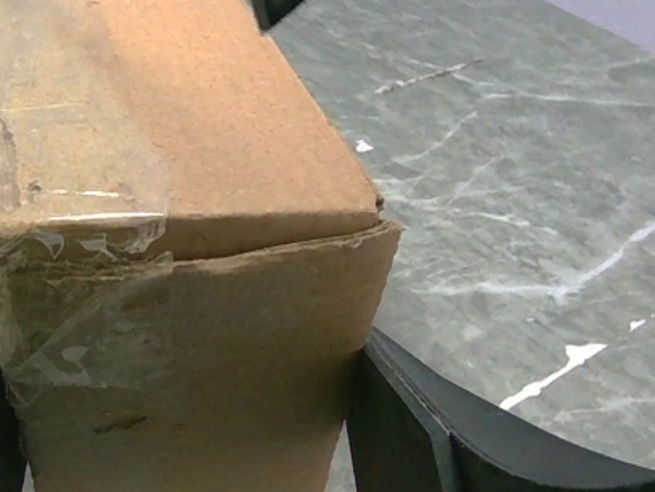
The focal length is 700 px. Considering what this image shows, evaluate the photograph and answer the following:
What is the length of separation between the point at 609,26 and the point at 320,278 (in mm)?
562

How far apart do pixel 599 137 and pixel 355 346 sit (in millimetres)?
403

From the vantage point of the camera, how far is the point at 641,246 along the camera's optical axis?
401 mm

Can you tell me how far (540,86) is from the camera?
1.693 ft

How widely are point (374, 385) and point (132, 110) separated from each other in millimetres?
61

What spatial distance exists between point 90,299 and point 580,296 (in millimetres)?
317

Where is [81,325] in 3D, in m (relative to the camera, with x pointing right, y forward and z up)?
(-0.035, 0.096, -0.011)

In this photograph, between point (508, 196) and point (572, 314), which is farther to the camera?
point (508, 196)

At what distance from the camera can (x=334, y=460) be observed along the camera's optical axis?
0.926ft

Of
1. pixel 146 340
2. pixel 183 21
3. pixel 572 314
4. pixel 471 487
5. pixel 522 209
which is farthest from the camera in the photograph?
pixel 522 209

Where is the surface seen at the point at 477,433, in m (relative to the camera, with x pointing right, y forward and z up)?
(0.018, 0.088, -0.023)

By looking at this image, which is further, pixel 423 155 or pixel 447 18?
pixel 447 18

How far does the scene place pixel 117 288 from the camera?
0.094 m

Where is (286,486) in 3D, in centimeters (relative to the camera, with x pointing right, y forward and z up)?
(-0.9, 14.0, -4.8)

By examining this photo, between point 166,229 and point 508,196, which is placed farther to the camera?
point 508,196

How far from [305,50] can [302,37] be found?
0.065 feet

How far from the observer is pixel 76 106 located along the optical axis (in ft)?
0.367

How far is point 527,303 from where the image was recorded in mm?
360

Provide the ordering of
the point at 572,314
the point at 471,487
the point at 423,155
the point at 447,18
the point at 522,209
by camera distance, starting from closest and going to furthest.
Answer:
1. the point at 471,487
2. the point at 572,314
3. the point at 522,209
4. the point at 423,155
5. the point at 447,18

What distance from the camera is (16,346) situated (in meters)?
0.095

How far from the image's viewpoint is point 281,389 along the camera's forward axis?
0.389 ft

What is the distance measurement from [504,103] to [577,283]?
0.548ft

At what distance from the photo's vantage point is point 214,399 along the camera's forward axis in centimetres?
11.4
